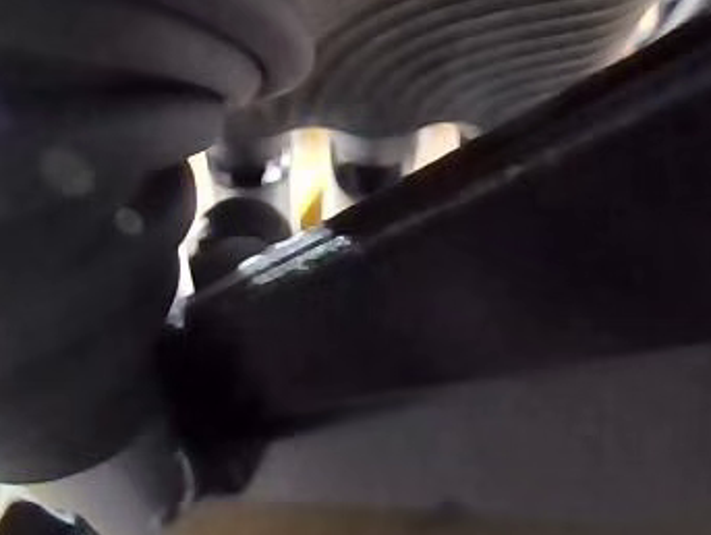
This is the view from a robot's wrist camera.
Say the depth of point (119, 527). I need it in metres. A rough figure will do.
0.10 metres
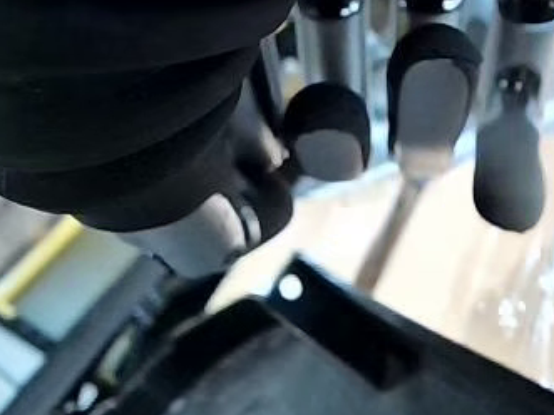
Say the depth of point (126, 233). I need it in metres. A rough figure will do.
0.08 metres
